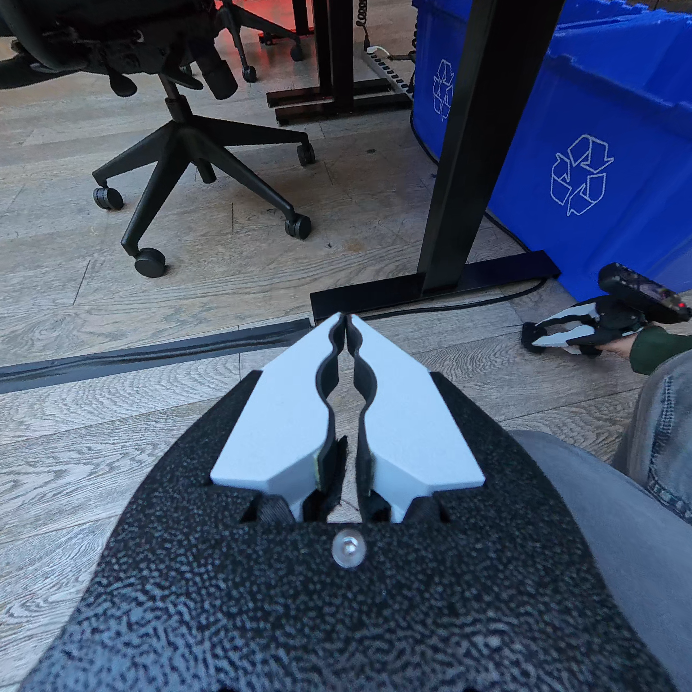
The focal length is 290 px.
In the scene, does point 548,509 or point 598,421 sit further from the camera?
point 598,421

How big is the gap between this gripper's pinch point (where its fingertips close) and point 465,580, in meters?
0.120

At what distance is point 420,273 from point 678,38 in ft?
2.461

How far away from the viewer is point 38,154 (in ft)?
3.749

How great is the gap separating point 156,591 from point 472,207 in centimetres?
55.4

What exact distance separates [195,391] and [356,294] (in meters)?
0.383

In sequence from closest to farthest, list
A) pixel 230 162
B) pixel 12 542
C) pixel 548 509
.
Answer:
pixel 548 509 < pixel 12 542 < pixel 230 162

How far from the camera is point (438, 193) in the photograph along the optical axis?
47.1 cm

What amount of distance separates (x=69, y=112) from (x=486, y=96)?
77.10 inches

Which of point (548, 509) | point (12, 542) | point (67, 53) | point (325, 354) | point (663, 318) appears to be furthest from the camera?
point (67, 53)

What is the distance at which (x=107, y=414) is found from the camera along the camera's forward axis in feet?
1.792

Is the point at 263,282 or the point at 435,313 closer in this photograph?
the point at 435,313

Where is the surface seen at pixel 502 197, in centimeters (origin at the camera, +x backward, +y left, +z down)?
(-76.5, -41.3, -39.1)

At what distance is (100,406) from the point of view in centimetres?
55.6

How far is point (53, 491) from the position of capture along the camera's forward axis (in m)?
0.478

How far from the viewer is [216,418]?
0.079 meters

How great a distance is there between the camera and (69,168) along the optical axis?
3.503 feet

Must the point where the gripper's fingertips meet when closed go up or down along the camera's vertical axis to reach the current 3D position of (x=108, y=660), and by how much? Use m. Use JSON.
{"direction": "down", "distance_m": 0.057}

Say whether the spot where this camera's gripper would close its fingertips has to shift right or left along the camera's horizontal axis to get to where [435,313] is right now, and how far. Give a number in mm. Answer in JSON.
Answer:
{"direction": "right", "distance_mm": 196}

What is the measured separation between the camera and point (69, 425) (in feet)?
1.764

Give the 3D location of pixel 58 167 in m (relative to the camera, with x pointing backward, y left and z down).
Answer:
(-1.076, 1.067, -0.663)

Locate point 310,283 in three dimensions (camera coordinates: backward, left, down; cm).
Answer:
(-70.5, 8.7, -15.2)

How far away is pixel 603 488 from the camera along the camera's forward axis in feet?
0.569

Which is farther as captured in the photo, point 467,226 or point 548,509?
point 467,226

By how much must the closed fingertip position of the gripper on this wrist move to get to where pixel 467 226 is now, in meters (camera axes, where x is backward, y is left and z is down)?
(-0.352, -0.210, -0.193)

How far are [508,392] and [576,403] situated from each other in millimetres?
115

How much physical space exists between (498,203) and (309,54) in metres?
1.676
